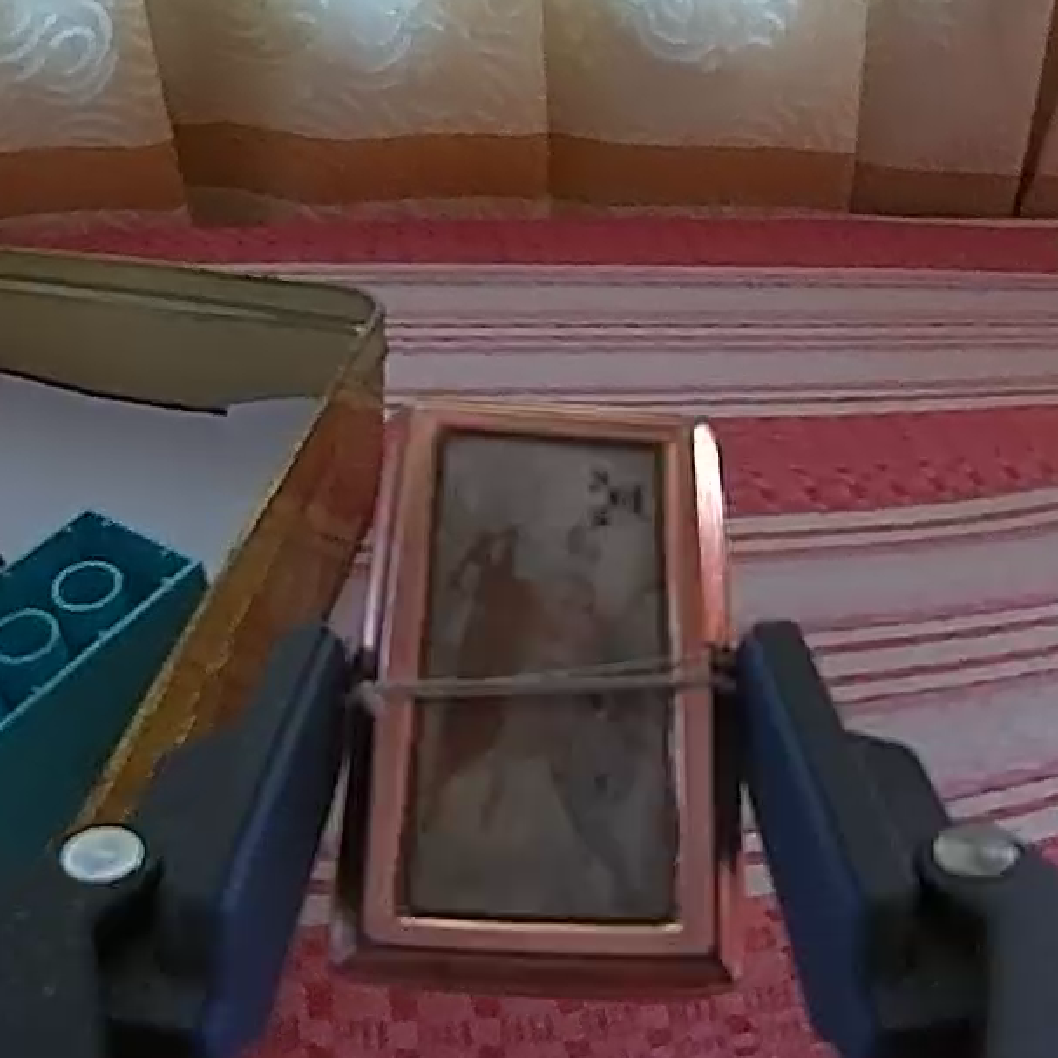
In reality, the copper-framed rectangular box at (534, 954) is 4 centimetres wide.
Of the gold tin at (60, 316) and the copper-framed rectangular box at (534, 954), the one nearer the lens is the copper-framed rectangular box.
